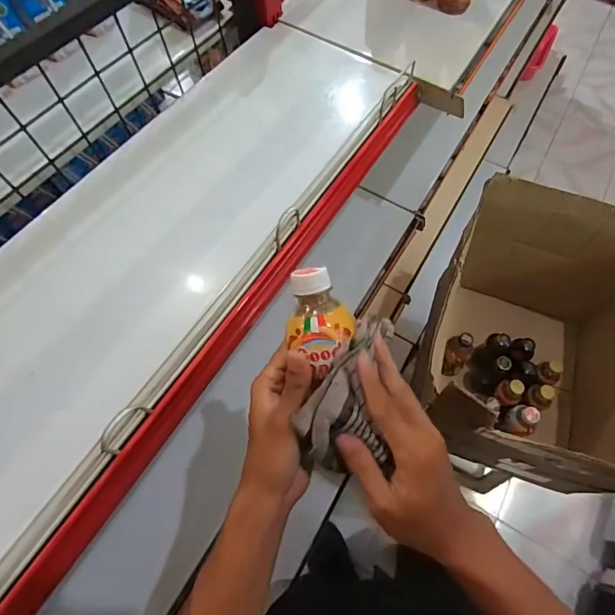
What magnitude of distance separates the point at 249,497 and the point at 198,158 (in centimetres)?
37.2

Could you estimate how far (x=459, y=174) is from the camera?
1.280 meters

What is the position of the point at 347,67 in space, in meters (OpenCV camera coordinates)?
(0.059, -0.352, 0.596)

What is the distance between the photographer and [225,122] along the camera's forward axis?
547 mm

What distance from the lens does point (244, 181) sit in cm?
51.8

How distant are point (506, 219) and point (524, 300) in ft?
0.905

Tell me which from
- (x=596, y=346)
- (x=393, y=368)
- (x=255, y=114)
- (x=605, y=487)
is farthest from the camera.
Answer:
(x=596, y=346)

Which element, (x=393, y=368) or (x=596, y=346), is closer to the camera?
(x=393, y=368)

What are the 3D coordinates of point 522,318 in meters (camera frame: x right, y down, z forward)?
(0.534, 0.024, 1.039)

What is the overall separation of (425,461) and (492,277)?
0.775 meters

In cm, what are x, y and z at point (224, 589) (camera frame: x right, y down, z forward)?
(-6.0, 21.0, 36.9)

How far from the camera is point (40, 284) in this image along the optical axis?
467mm

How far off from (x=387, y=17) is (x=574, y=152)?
150.4 centimetres

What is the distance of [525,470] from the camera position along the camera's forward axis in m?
0.777

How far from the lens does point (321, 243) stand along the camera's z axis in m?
0.858

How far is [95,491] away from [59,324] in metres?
0.158

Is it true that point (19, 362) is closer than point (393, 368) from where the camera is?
No

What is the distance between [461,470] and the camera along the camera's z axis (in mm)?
1296

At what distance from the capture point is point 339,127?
1.848 ft

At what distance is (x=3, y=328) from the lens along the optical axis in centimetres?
45.4

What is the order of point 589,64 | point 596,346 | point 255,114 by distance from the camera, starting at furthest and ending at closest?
1. point 589,64
2. point 596,346
3. point 255,114

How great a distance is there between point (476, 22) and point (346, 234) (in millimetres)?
428

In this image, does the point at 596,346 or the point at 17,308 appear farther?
the point at 596,346
